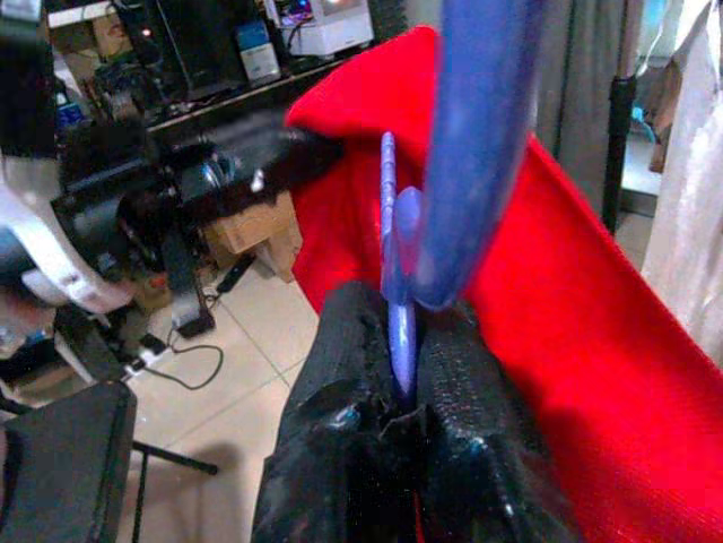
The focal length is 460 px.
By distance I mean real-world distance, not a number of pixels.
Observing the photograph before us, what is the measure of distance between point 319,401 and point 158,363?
1.381 m

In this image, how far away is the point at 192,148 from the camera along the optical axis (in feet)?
0.574

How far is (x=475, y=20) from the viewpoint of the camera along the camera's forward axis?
6.1cm

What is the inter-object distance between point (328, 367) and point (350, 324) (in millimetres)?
10

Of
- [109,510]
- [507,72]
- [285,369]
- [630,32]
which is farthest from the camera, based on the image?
[285,369]

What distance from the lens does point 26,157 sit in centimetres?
14.1

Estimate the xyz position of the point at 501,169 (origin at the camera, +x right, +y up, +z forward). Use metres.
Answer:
(0.015, 0.010, 0.049)

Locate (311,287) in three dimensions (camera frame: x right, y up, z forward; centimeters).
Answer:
(-2.2, -1.1, 20.4)

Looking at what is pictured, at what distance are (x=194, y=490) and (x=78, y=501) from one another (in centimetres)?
22.4

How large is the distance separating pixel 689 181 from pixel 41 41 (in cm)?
68.1

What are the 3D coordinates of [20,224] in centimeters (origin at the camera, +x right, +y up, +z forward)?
(-11.1, 1.3, 14.8)

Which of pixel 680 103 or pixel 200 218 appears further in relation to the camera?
pixel 680 103

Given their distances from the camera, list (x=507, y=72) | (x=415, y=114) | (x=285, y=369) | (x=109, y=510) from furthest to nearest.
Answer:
(x=285, y=369) → (x=109, y=510) → (x=415, y=114) → (x=507, y=72)

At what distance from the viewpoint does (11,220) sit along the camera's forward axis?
14.7 cm

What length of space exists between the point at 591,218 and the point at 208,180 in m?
0.132

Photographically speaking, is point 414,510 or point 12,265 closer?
point 414,510

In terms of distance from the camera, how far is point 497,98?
0.062 meters

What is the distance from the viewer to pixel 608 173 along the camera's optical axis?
0.659 meters

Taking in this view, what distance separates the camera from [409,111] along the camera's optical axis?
0.480ft

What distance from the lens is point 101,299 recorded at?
16.8 cm

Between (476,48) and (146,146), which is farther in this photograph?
(146,146)

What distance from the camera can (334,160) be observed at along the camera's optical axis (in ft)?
0.589

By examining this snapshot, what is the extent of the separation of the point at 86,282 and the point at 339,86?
0.377 feet
